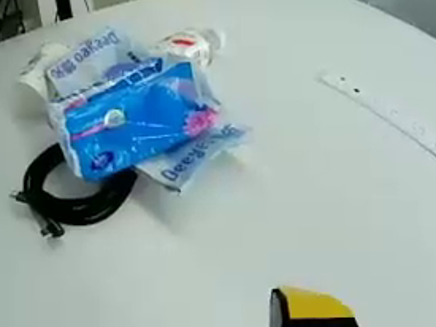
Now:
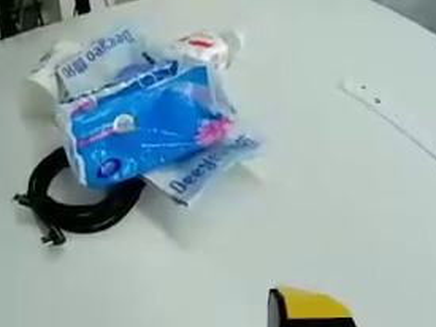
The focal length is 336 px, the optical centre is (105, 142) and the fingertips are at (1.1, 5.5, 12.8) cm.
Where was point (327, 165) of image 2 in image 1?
[310, 152]
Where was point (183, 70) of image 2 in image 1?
[168, 67]
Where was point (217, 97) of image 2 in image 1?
[202, 91]
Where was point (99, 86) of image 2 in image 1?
[87, 85]
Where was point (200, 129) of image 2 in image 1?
[187, 120]
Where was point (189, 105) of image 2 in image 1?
[176, 99]
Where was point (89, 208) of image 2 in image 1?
[84, 201]
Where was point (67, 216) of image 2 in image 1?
[63, 210]
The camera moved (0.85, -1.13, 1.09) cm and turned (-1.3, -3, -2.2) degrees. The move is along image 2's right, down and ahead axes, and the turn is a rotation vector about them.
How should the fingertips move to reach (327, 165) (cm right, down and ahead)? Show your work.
Match in image 1: (310, 152)
Lens distortion: too large to triangulate
Depth by eye ≈ 28.7 cm
Right of the camera ≈ 22.5 cm
Down from the camera ≈ 2.4 cm
Offset = (right, down, depth) - fingertips = (22.5, 2.4, 28.7) - (1.1, 5.5, 12.8) = (21.4, -3.1, 15.9) cm
Between the fingers? no
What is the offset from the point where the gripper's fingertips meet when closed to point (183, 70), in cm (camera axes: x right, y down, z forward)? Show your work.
Match in image 1: (168, 67)
Lens distortion: small
Corrected for the turn = (168, 67) rotated by (1.3, 3, 2.2) degrees = (190, 61)
Shift in y = 61 - 70 = -9 px, too small to triangulate
Depth by eye ≈ 28.7 cm
Right of the camera ≈ 6.8 cm
Down from the camera ≈ -6.4 cm
Offset = (right, down, depth) - fingertips = (6.8, -6.4, 28.7) - (1.1, 5.5, 12.8) = (5.7, -11.9, 15.9) cm
Between the fingers? no
